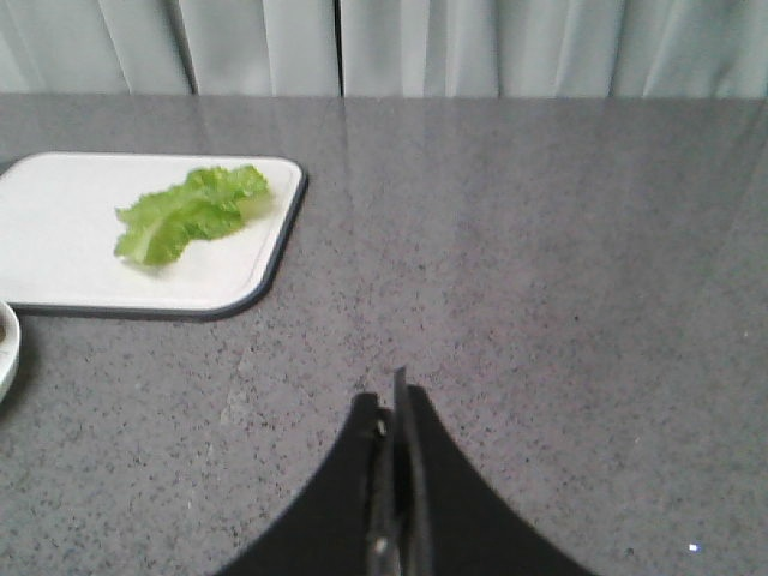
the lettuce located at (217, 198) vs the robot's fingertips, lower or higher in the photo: higher
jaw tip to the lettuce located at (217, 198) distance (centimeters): 43.0
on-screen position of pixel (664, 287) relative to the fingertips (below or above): above
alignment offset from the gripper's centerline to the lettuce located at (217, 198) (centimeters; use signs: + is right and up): (-14.6, -4.7)
